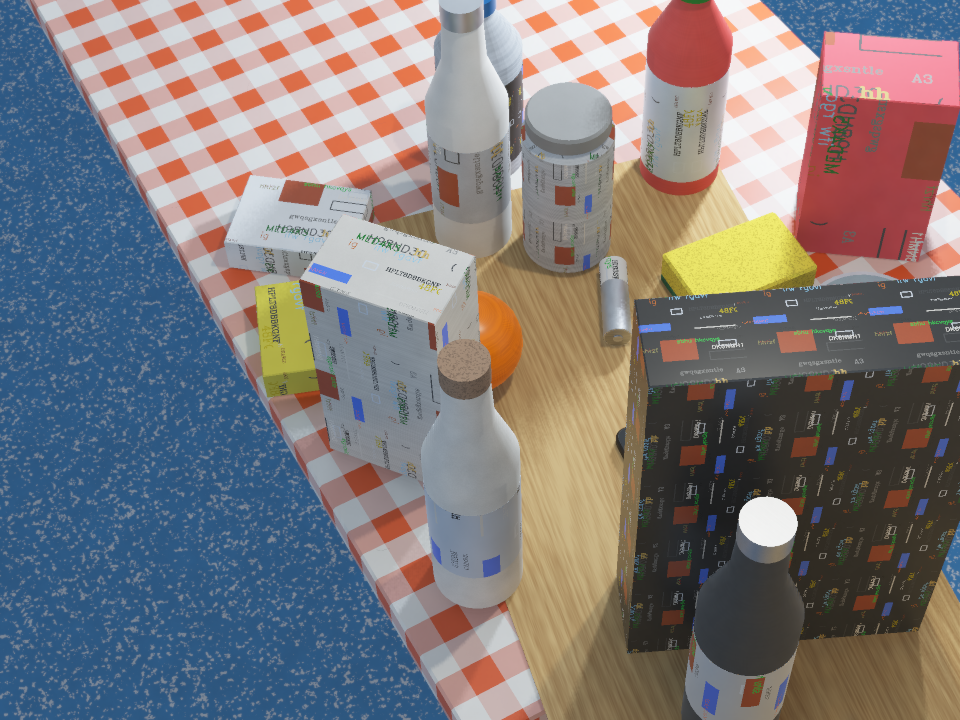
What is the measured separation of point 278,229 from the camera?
4.118 feet

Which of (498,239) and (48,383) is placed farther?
(48,383)

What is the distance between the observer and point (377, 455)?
1.145 metres

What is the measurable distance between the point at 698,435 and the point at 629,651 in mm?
242

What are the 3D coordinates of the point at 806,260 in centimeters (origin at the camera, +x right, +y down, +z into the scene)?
(24.1, -7.3, 121.9)

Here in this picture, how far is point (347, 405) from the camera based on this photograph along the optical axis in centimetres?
111.1

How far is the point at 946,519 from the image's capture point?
0.955 m

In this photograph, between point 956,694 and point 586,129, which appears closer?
point 956,694

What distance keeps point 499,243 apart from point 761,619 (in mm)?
461

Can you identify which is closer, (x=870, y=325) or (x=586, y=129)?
(x=870, y=325)

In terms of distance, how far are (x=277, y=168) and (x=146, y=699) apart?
3.151 ft

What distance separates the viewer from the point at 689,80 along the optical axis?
47.41 inches

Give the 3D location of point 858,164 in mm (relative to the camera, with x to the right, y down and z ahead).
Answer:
(271, -140, 1182)

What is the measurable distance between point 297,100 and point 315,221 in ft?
0.556

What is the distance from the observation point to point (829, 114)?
3.767 ft

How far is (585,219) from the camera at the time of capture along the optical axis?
1205mm

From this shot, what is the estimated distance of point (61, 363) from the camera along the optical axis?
7.827 ft
